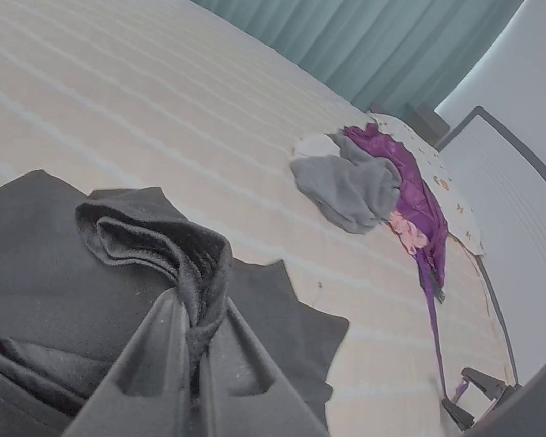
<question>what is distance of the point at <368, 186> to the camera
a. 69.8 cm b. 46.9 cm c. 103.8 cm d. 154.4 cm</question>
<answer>b. 46.9 cm</answer>
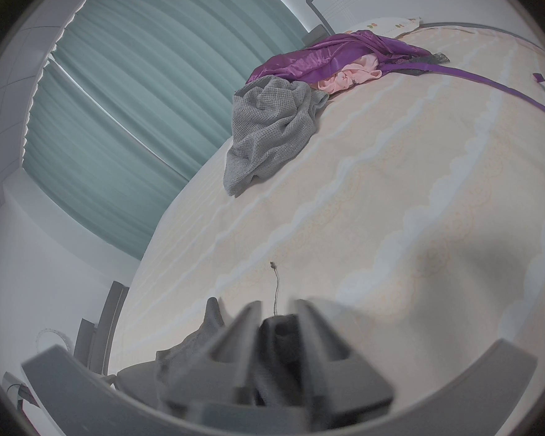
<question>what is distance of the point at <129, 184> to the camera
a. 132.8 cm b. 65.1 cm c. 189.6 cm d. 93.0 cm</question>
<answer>a. 132.8 cm</answer>
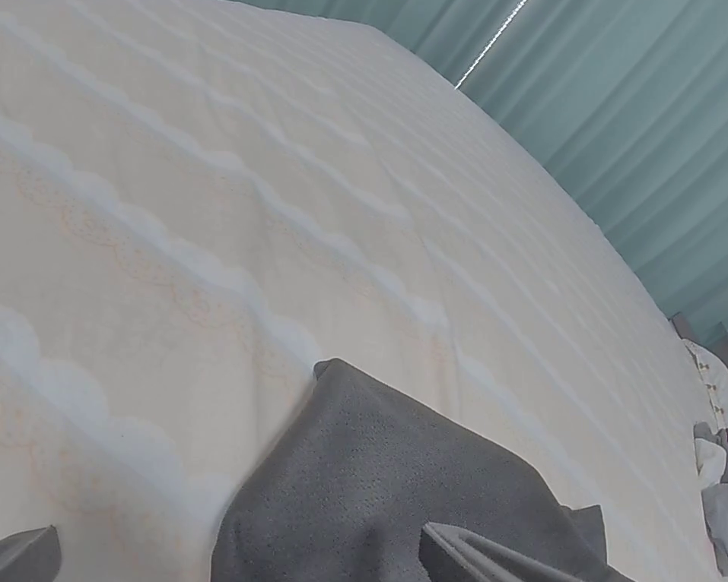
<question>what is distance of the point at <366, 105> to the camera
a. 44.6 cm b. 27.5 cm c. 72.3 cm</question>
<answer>a. 44.6 cm</answer>
